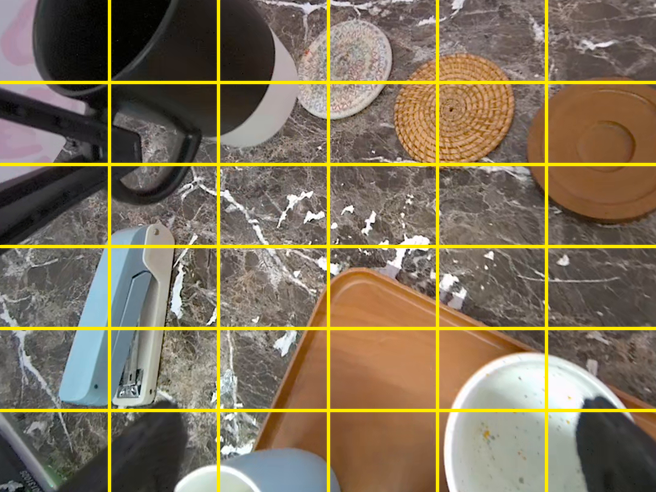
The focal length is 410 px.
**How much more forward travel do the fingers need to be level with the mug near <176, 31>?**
approximately 112 millimeters

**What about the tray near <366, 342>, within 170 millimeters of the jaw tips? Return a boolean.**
false

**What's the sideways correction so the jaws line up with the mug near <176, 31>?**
left 78 millimeters

